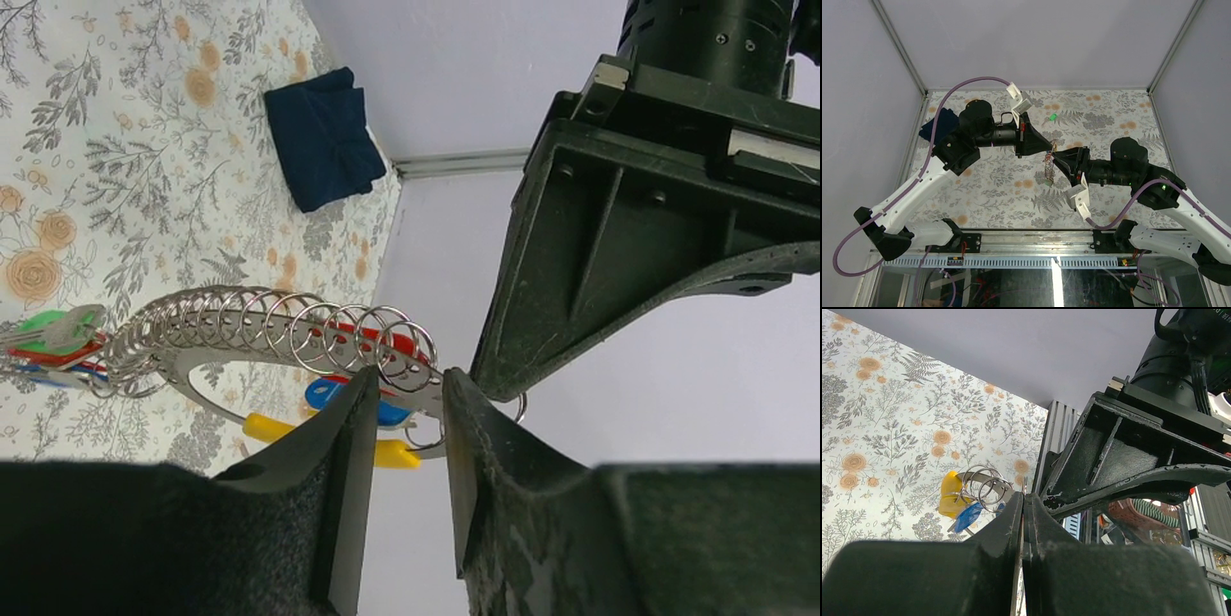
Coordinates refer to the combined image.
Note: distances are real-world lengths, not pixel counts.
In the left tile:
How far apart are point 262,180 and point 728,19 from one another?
0.55 m

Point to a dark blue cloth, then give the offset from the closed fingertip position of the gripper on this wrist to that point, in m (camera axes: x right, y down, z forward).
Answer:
(327,134), offset (-0.119, -0.264, 0.540)

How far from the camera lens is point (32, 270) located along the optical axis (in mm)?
382

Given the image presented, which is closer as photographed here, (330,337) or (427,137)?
(330,337)

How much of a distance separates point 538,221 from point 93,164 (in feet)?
1.38

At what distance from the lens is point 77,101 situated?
1.340 ft

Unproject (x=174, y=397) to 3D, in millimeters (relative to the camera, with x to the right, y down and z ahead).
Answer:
(-246, 85, 511)

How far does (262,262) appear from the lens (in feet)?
2.07

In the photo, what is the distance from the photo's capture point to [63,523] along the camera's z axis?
32 millimetres

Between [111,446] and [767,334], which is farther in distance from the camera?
[767,334]

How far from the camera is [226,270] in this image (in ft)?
1.88

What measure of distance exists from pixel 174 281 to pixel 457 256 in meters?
0.54

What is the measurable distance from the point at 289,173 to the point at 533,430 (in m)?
0.50

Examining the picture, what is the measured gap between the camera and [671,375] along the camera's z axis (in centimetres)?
71.7

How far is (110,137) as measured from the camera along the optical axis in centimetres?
43.4

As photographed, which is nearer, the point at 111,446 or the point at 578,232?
the point at 578,232

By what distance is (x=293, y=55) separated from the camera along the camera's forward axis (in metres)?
0.67

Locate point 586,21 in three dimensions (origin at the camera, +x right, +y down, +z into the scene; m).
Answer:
(0.244, -0.415, 0.704)
